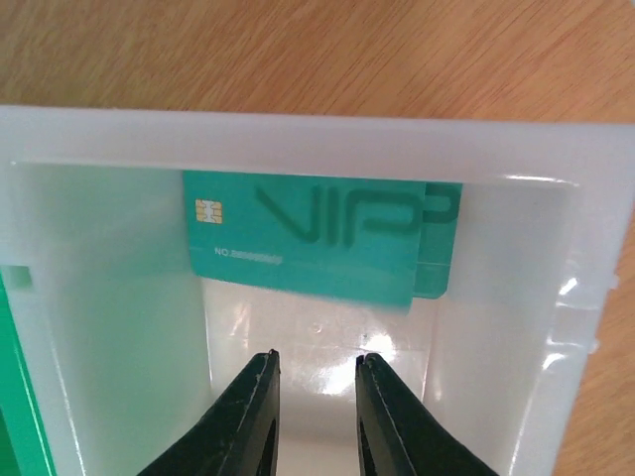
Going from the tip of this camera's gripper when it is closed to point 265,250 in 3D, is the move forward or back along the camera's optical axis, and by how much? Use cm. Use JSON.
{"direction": "forward", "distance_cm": 4.5}

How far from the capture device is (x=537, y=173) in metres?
0.06

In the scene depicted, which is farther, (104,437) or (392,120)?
(104,437)

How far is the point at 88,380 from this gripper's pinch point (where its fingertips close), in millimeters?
58

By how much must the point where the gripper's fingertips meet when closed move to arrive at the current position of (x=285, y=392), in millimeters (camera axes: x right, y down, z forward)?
(-14, 39, 86)

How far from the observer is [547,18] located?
12.1cm

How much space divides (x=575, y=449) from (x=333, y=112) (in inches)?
7.12

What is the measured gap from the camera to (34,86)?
149 millimetres

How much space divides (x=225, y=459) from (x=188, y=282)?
0.10 m

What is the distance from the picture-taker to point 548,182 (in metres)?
0.06

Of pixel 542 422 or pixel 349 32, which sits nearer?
pixel 542 422

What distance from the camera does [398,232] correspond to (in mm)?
131

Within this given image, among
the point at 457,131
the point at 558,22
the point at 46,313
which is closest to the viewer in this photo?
the point at 457,131

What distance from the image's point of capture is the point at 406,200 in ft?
0.42

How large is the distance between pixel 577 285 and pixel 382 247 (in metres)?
0.07

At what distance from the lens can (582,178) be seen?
63mm

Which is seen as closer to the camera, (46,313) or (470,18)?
(46,313)

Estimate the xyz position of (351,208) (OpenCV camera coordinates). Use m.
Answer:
(0.012, -0.009, 0.130)

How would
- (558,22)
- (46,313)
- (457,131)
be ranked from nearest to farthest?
(457,131) < (46,313) < (558,22)

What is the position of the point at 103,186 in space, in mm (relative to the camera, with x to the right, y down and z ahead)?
(-52, -12, 96)

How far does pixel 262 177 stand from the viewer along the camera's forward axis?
0.425 ft

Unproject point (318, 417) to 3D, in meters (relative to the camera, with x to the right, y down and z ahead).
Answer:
(0.002, 0.087, 0.184)

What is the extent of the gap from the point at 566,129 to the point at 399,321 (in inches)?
4.45

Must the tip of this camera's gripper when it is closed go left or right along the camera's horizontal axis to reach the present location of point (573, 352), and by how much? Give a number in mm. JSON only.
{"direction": "right", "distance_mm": 48}

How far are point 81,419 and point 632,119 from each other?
0.19m

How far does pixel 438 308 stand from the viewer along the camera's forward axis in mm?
158

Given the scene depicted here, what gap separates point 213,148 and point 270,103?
0.08 metres
